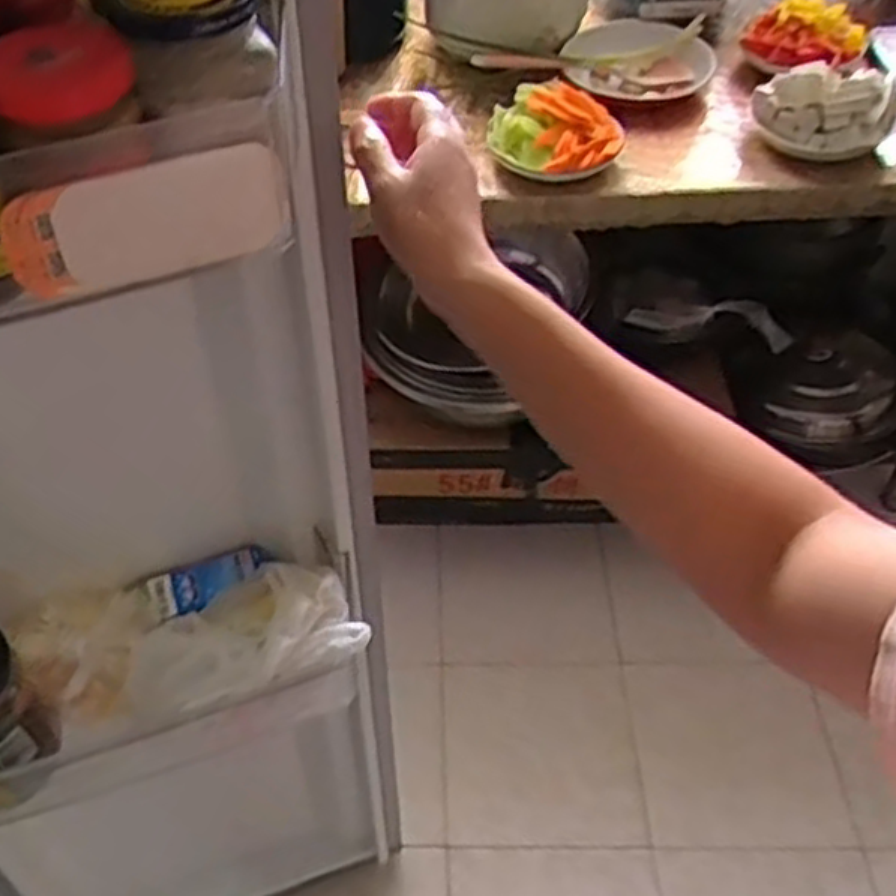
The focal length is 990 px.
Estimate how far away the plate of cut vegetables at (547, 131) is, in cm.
126.9
